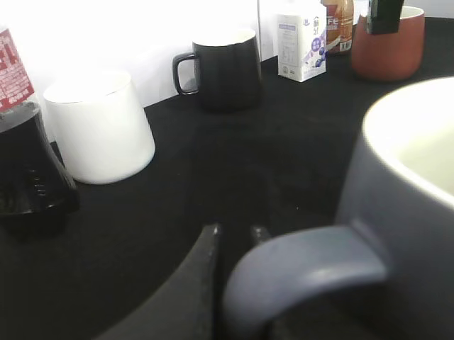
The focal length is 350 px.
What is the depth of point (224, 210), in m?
0.281
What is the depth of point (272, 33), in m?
0.592
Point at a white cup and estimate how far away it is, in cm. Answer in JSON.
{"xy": [100, 127], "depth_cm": 30.9}
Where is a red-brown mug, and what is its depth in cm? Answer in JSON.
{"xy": [386, 42], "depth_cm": 43.7}
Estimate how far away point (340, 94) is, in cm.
44.6
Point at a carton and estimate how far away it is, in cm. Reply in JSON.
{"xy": [301, 39], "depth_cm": 47.0}
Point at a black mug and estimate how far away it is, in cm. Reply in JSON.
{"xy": [220, 67], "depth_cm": 41.7}
